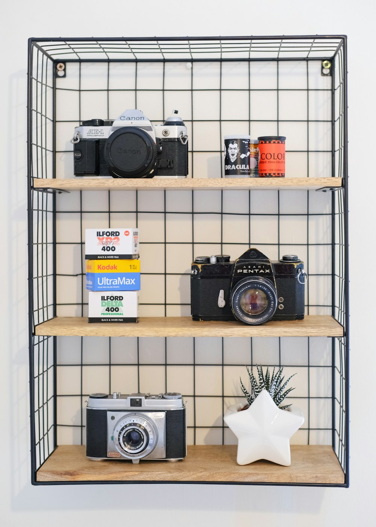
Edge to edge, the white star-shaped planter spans 8.3 centimeters.
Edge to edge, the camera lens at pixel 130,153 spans 6.5 centimeters.
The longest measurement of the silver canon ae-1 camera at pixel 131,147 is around 13.8 centimeters.
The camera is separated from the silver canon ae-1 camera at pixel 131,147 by 88.0 centimeters.
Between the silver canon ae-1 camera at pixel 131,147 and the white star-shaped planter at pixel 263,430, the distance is 37.6 centimeters.
